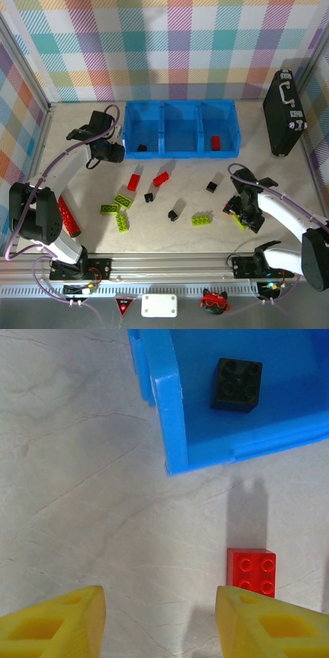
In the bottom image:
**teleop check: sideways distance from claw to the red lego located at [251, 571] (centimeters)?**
right: 6.7 cm

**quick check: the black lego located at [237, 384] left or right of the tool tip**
right

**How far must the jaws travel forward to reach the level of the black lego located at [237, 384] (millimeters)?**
approximately 147 mm

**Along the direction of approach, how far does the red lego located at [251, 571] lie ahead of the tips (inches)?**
approximately 3.4 in

